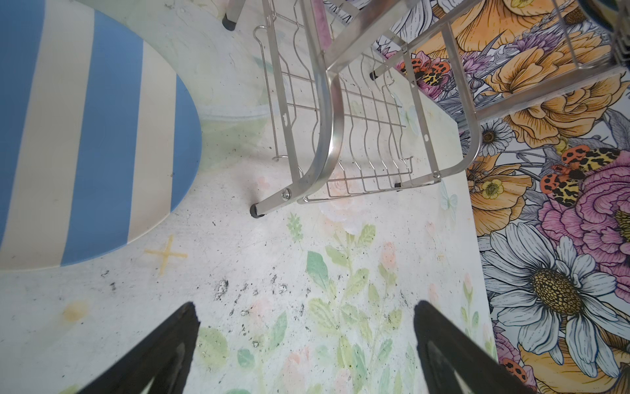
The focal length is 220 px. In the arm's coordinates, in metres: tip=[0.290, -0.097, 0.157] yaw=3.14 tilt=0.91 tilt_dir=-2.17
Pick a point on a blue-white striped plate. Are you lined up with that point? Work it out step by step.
Blue-white striped plate: at (101, 129)
Where the gripper would land if it went straight down: (215, 278)
Offset right in the image ~ -0.102 m
Offset up in the image ~ 0.119 m
Image right, in the arm's axes = (cos(yaw), sin(yaw)) = (cos(3.14), sin(3.14)) = (-1.000, 0.002)
Image up, in the arm's axes = (-sin(yaw), cos(yaw)) = (-0.002, -1.000)
Move = offset right * image right + offset up * image up = -0.102 * (-1.000, 0.002) + 0.119 * (-0.002, -1.000) = (0.102, -0.119) m
Target = tip + move = (0.290, -0.097) + (0.102, -0.119) = (0.392, -0.216) m
Distance to move = sqrt(0.102**2 + (-0.119)**2) = 0.157 m
Lined up (within 0.02 m)? 0.157 >= 0.02, so no
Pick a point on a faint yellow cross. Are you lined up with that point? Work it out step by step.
Faint yellow cross: at (167, 253)
Where the gripper would land if it went straight down: (215, 278)
Offset right in the image ~ -0.043 m
Offset up in the image ~ 0.023 m
Image right, in the arm's axes = (cos(yaw), sin(yaw)) = (cos(3.14), sin(3.14)) = (-1.000, 0.002)
Image up, in the arm's axes = (-sin(yaw), cos(yaw)) = (-0.002, -1.000)
Move = offset right * image right + offset up * image up = -0.043 * (-1.000, 0.002) + 0.023 * (-0.002, -1.000) = (0.043, -0.023) m
Target = tip + move = (0.290, -0.097) + (0.043, -0.023) = (0.333, -0.120) m
Distance to move = sqrt(0.043**2 + (-0.023)**2) = 0.049 m
Lined up (within 0.02 m)? 0.049 >= 0.02, so no
